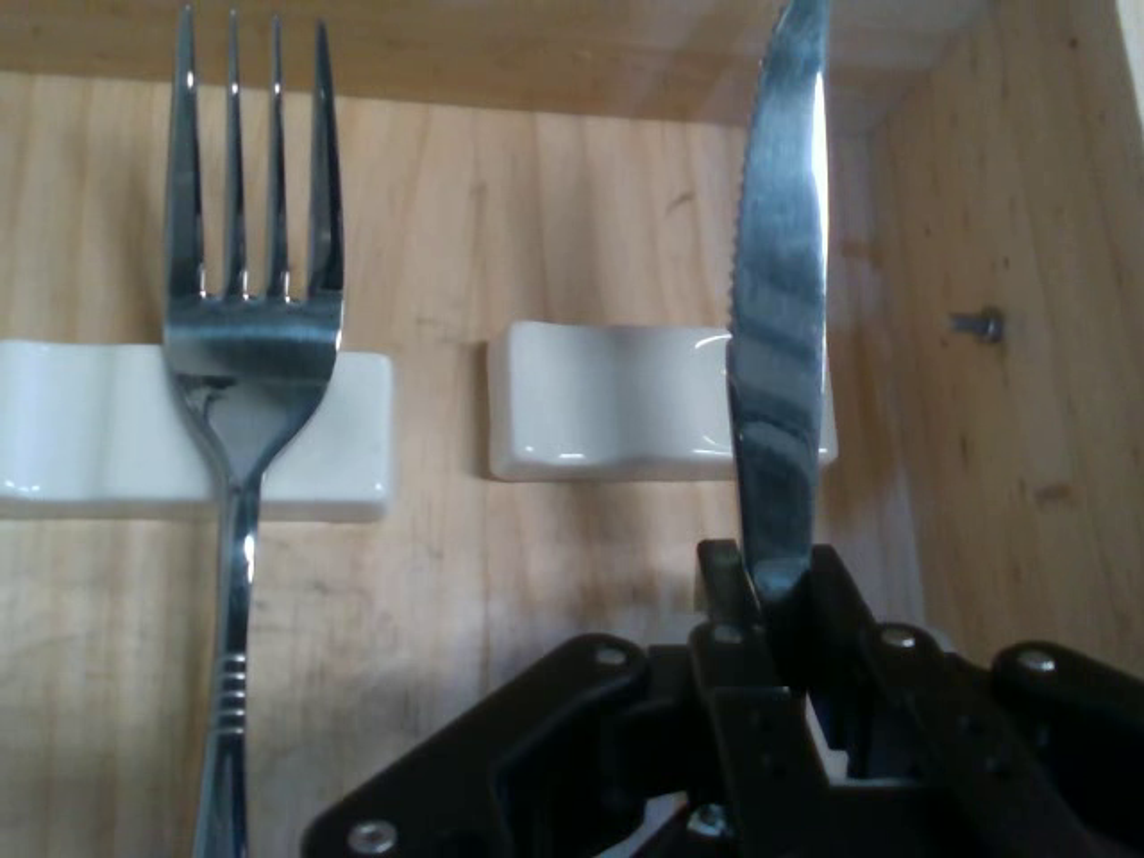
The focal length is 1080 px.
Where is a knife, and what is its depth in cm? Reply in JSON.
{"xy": [782, 358], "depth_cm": 16.3}
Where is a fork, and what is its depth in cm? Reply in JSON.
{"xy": [251, 340], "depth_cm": 20.8}
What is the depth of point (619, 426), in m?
0.24
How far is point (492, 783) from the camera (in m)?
0.11
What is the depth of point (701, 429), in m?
0.24
